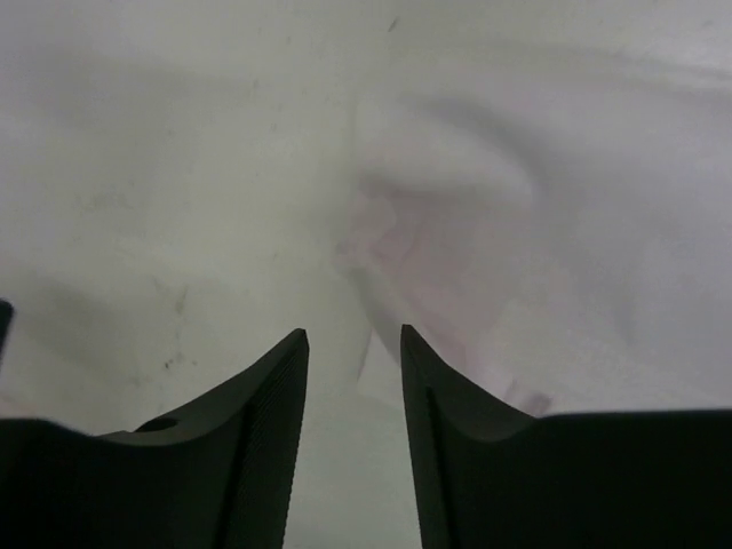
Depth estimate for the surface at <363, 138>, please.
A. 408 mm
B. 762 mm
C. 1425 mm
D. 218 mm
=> D
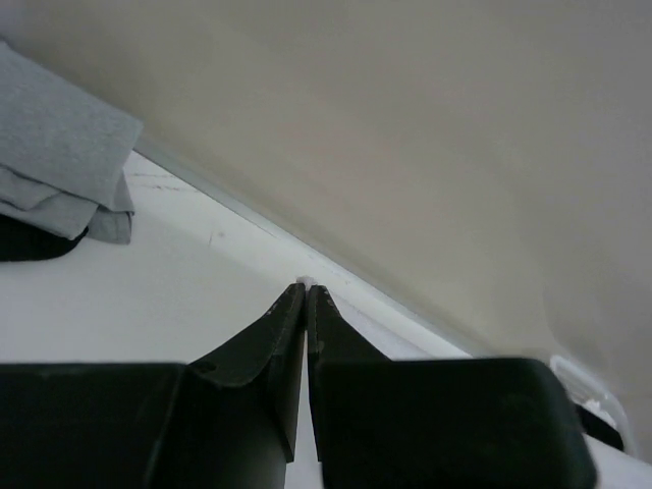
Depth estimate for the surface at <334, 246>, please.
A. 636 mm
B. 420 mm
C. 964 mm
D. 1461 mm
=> A
